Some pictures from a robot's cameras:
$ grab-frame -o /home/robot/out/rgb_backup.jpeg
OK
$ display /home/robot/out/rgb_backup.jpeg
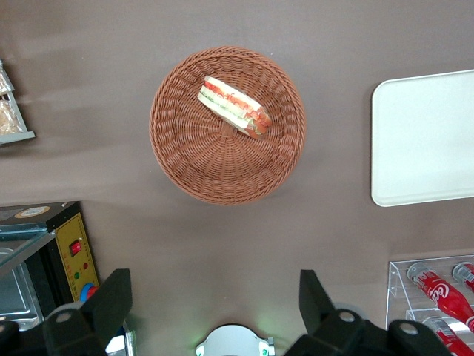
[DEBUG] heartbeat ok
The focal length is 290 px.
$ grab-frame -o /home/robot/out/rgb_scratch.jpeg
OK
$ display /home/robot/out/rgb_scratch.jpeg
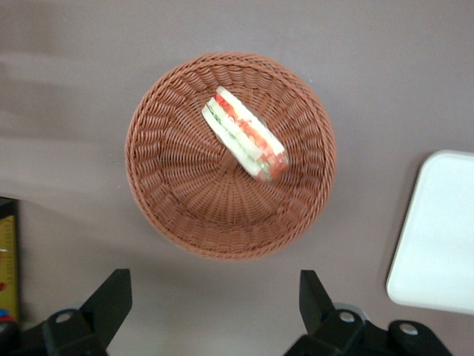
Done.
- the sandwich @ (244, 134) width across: 0.050 m
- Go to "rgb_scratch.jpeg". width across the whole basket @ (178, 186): 0.289 m
